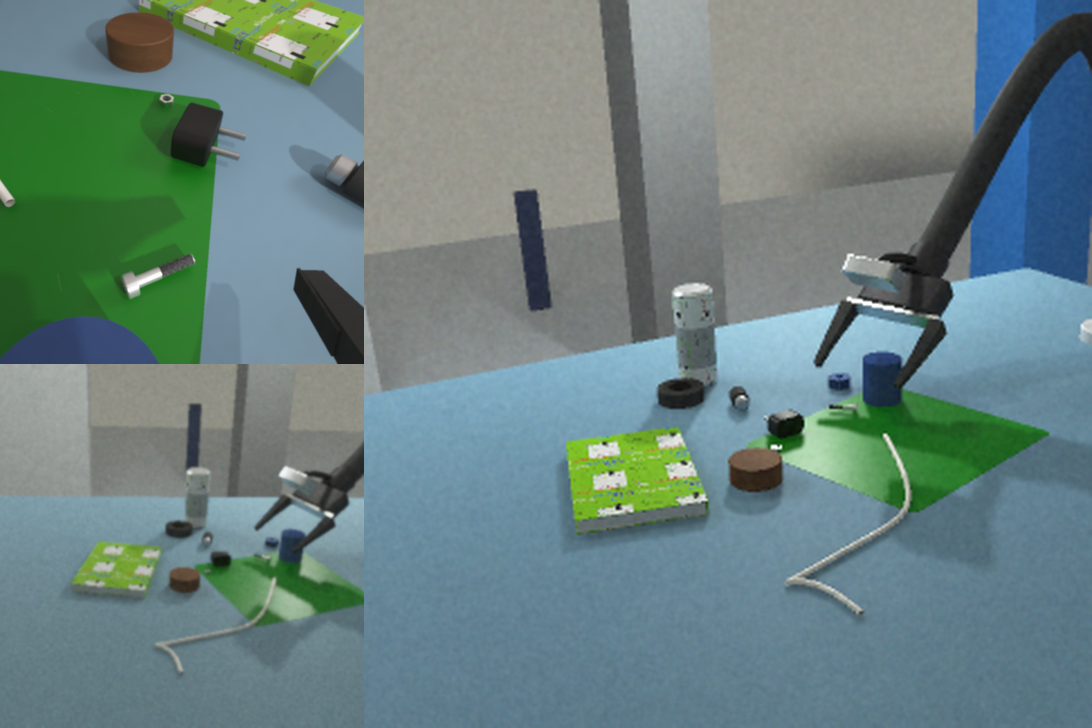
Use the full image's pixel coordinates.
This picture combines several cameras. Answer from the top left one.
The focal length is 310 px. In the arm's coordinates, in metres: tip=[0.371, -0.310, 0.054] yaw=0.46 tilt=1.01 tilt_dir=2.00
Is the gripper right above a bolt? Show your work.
Bolt: at (154, 274)
Going straight down, the gripper lands at: (141, 314)
Error right in the image ≈ 0.006 m
Error up in the image ≈ 0.016 m
Image right, in the arm's axes = (cos(yaw), sin(yaw)) = (cos(0.46), sin(0.46)) = (0.896, 0.444)
Image up, in the arm's axes = (-sin(yaw), cos(yaw)) = (-0.444, 0.896)
Move = error right × image right + error up × image up = 0.006 × (0.896, 0.444) + 0.016 × (-0.444, 0.896) = (-0.002, 0.017) m
Goal = tip + move = (0.371, -0.310) + (-0.002, 0.017) = (0.369, -0.293) m
Distance to move = √((-0.002)² + 0.017²) = 0.017 m
Lined up (within 0.02 m)? 0.017 < 0.02, so yes
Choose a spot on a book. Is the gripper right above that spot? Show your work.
Book: at (267, 30)
Going straight down, the gripper lands at: (141, 314)
Error right in the image ≈ 0.101 m
Error up in the image ≈ 0.249 m
Image right, in the arm's axes = (cos(yaw), sin(yaw)) = (cos(0.46), sin(0.46)) = (0.896, 0.444)
Image up, in the arm's axes = (-sin(yaw), cos(yaw)) = (-0.444, 0.896)
Move = error right × image right + error up × image up = 0.101 × (0.896, 0.444) + 0.249 × (-0.444, 0.896) = (-0.020, 0.268) m
Goal = tip + move = (0.371, -0.310) + (-0.020, 0.268) = (0.351, -0.042) m
Distance to move = √((-0.020)² + 0.268²) = 0.269 m
Lined up (within 0.02 m)? 0.269 ≥ 0.02, so no
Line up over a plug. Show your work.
Plug: at (201, 136)
Going straight down, the gripper lands at: (141, 314)
Error right in the image ≈ 0.030 m
Error up in the image ≈ 0.094 m
Image right, in the arm's axes = (cos(yaw), sin(yaw)) = (cos(0.46), sin(0.46)) = (0.896, 0.444)
Image up, in the arm's axes = (-sin(yaw), cos(yaw)) = (-0.444, 0.896)
Move = error right × image right + error up × image up = 0.030 × (0.896, 0.444) + 0.094 × (-0.444, 0.896) = (-0.015, 0.098) m
Goal = tip + move = (0.371, -0.310) + (-0.015, 0.098) = (0.356, -0.212) m
Distance to move = √((-0.015)² + 0.098²) = 0.099 m
Already lined up (within 0.02 m)? 0.099 ≥ 0.02, so no
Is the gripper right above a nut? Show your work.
Nut: at (166, 101)
Going straight down, the gripper lands at: (141, 314)
Error right in the image ≈ 0.009 m
Error up in the image ≈ 0.151 m
Image right, in the arm's axes = (cos(yaw), sin(yaw)) = (cos(0.46), sin(0.46)) = (0.896, 0.444)
Image up, in the arm's axes = (-sin(yaw), cos(yaw)) = (-0.444, 0.896)
Move = error right × image right + error up × image up = 0.009 × (0.896, 0.444) + 0.151 × (-0.444, 0.896) = (-0.059, 0.139) m
Goal = tip + move = (0.371, -0.310) + (-0.059, 0.139) = (0.312, -0.171) m
Distance to move = √((-0.059)² + 0.139²) = 0.151 m
Lined up (within 0.02 m)? 0.151 ≥ 0.02, so no
